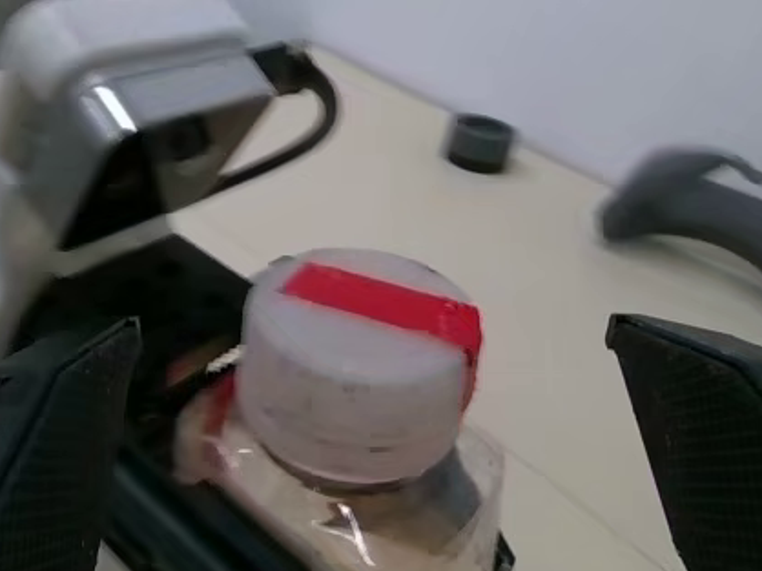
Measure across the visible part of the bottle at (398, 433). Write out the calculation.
Real span ≈ 4.3 cm
Opposite edges: (289, 548), (479, 349)
Apparent span = √((479 − 289)² + (548 − 349)²) = 275 px
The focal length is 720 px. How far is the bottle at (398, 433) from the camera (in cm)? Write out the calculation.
Distance from the camera = focal length × real span / apparent span = 720 × 4.3 / 275 = 11.3 cm
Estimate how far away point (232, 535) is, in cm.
11.6
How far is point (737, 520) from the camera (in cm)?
7.4
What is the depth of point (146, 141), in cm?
12.2
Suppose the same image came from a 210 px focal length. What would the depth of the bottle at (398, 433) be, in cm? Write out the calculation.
Distance from the camera = focal length × real span / apparent span = 210 × 4.3 / 275 = 3.3 cm
